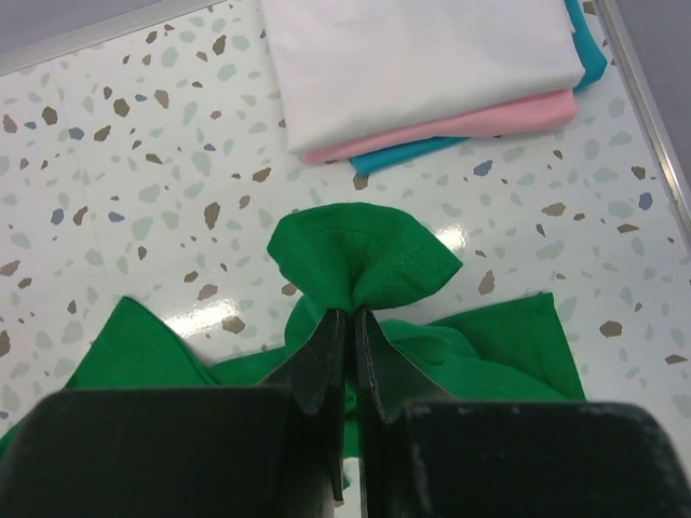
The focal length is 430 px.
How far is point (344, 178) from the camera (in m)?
0.39
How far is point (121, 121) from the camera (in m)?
0.40
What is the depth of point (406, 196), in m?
0.38
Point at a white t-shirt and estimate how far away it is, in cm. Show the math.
Pixel: (365, 67)
Edges: (277, 77), (569, 21)
Span in pixels = √((569 - 277)² + (77 - 21)²) = 297 px
Physical span ≈ 23.3 cm
Depth = focal length × physical span / span in pixels = 430 × 23.3 / 297 = 33.7 cm
